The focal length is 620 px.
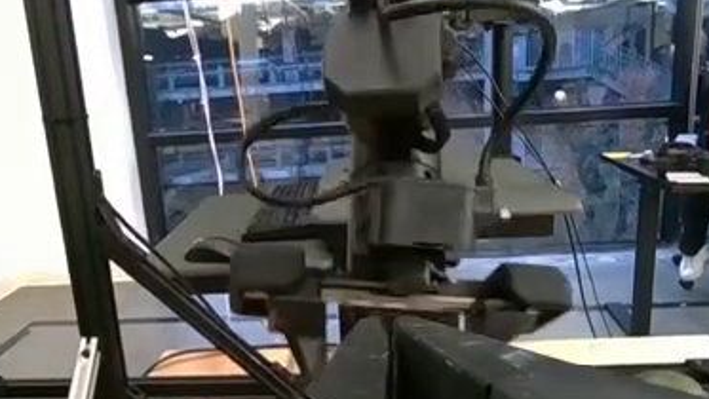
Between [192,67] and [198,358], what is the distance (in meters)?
3.08

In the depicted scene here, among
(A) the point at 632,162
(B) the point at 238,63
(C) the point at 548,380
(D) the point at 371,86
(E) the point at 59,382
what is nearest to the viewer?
(C) the point at 548,380

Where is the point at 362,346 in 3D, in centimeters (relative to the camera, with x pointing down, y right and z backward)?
(2.2, 0.1, -9.1)

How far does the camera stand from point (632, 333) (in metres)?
2.75

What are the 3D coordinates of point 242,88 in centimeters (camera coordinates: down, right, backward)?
(-64.7, -66.0, -361.8)

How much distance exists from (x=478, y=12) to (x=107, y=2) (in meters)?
3.71

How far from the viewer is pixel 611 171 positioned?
11.914 ft

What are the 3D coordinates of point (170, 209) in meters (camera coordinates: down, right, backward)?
(0.067, -1.159, -3.815)

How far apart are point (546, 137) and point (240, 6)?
1.92 meters

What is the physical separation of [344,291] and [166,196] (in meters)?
3.68

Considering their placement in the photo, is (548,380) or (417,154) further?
(417,154)

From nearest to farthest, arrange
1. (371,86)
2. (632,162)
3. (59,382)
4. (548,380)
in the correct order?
(548,380) < (371,86) < (59,382) < (632,162)

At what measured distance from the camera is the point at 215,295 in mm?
1034

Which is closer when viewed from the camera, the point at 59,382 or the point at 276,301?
the point at 276,301

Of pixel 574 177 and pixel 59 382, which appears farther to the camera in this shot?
pixel 574 177

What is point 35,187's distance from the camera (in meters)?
3.34

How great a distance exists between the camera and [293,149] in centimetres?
356.5

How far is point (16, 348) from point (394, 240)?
3123 mm

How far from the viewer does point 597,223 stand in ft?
12.15

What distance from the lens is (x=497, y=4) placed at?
30.4 centimetres

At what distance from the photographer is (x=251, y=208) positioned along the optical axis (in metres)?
1.39

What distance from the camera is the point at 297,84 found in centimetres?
360.7

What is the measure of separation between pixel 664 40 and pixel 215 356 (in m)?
3.47
